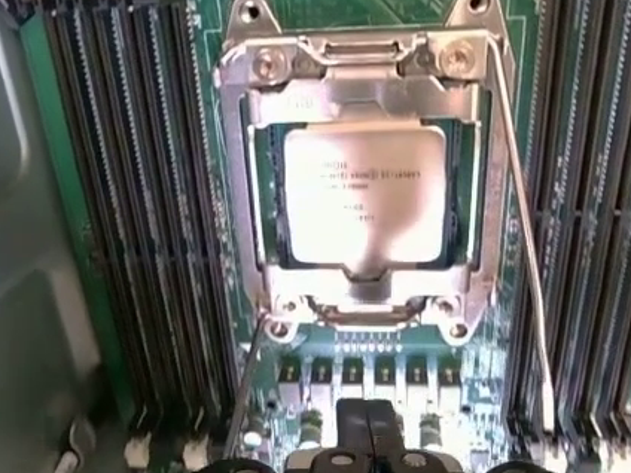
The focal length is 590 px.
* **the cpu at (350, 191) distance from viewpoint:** 6.2 inches
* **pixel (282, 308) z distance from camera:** 6.9 inches
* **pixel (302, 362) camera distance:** 7.5 inches
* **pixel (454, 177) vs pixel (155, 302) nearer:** pixel (454, 177)
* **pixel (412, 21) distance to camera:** 5.7 inches
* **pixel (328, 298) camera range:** 6.8 inches
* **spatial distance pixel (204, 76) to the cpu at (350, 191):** 1.9 inches
